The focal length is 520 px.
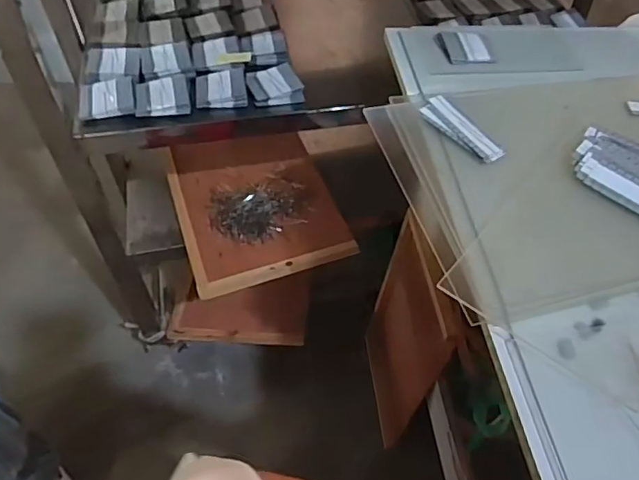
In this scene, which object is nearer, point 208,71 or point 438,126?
point 438,126

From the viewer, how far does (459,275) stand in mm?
510

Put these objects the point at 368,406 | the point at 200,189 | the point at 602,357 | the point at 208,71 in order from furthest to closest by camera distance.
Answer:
the point at 368,406 → the point at 200,189 → the point at 208,71 → the point at 602,357

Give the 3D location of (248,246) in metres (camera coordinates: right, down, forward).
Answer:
(-0.126, 0.013, 0.994)

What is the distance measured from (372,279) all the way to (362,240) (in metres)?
0.09

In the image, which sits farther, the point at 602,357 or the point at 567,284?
the point at 567,284

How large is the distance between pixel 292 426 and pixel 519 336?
90.4 centimetres

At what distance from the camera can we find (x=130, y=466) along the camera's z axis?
125.7cm

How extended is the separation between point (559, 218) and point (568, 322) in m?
0.12

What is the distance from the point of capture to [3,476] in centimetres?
99.7

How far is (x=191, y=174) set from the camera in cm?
112.6

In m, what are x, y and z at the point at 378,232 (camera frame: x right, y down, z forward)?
(0.137, -0.015, 1.176)

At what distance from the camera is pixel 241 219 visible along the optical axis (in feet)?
3.42

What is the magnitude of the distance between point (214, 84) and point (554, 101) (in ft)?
1.70

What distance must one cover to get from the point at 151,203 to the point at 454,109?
0.66 metres

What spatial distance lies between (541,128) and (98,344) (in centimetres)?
109.6

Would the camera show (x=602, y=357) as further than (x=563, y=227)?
No

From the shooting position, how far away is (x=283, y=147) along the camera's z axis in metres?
1.15

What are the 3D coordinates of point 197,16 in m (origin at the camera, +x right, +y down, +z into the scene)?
(-0.216, -0.406, 1.005)

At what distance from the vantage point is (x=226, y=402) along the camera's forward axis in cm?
127.9

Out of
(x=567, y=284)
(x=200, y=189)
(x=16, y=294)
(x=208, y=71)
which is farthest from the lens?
(x=16, y=294)

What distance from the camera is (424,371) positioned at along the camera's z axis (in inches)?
39.40

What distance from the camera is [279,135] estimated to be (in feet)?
3.76
